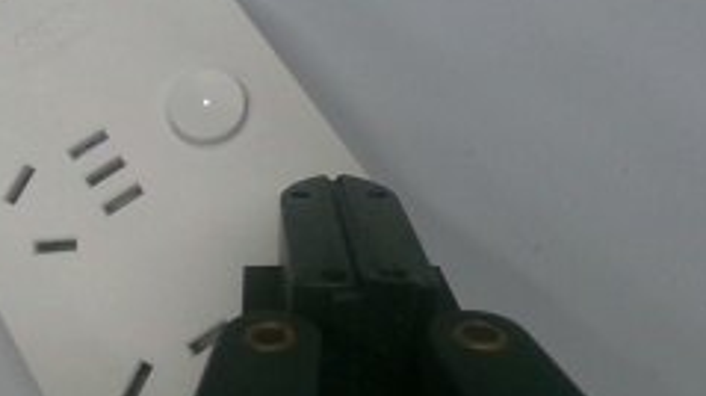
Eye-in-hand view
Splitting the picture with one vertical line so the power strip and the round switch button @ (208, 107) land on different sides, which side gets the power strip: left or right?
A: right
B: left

B

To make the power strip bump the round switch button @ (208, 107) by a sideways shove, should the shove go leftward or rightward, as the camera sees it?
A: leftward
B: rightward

B

